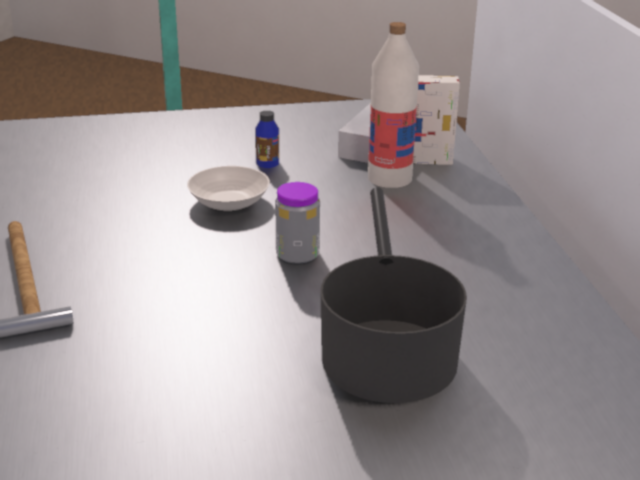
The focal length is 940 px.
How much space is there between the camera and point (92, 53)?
5.109 meters

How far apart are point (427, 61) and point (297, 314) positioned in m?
3.061

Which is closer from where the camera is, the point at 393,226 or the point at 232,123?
the point at 393,226

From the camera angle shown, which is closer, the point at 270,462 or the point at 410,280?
the point at 270,462

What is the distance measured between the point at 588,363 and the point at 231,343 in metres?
0.513

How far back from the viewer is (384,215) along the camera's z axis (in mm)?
1445

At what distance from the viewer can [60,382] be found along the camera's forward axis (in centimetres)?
128.6

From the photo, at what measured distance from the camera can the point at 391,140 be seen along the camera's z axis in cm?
178.2

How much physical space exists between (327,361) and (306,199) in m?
0.324

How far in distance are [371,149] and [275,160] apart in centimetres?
20.9

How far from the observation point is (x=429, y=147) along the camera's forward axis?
6.265 ft

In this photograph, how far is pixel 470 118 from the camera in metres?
2.313

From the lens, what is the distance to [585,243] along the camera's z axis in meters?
1.745

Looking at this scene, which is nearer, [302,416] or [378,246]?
[302,416]

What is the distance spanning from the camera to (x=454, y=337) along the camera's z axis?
1248 mm

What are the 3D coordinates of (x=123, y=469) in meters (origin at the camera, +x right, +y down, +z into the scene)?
(-0.239, 0.279, 1.139)

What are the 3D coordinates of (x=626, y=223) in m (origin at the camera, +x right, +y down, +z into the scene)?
(0.518, -0.028, 1.586)
